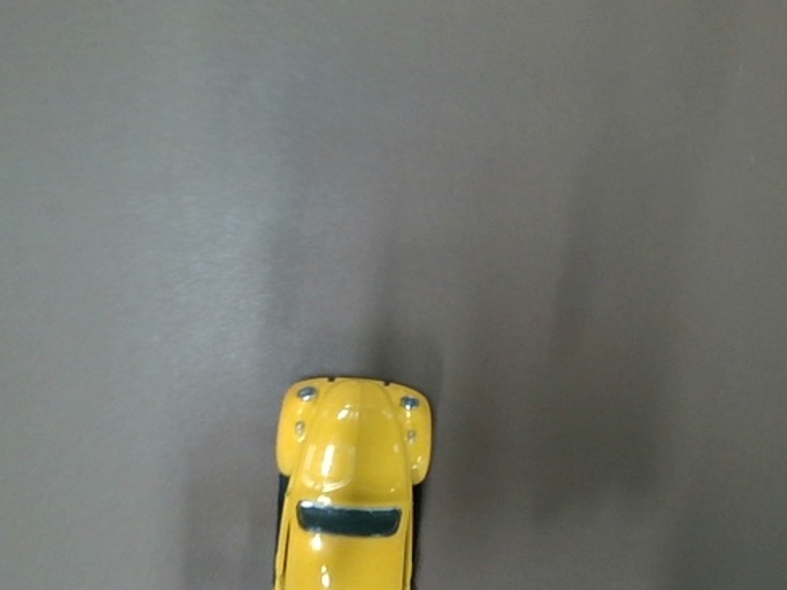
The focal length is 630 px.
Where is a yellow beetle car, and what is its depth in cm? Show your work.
Pixel: (356, 434)
Opposite edges: (276, 540), (413, 547)
Size in pixels = sqrt((413 - 276)^2 + (547 - 540)^2) = 137 px
Real size ≈ 4.1 cm
Depth = focal length * real size / size in pixels = 630 * 4.1 / 137 = 18.9 cm
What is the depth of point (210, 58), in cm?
18.7
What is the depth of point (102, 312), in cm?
19.5
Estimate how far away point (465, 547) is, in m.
0.212
